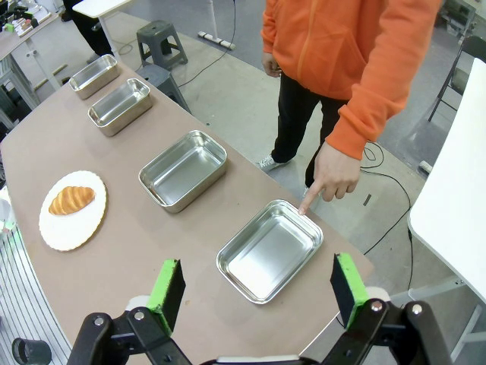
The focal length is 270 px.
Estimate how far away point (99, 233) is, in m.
0.573
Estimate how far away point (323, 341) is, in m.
1.198
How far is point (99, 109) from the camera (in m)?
0.733
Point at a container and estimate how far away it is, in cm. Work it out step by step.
Position in the image: (269, 255)
Endpoints: (234, 286), (305, 216)
Size in pixels = sqrt((305 - 234)^2 + (286 - 216)^2) = 100 px
Real size: about 18.8 cm
Distance = focal length * real size / size in pixels = 270 * 18.8 / 100 = 50.8 cm
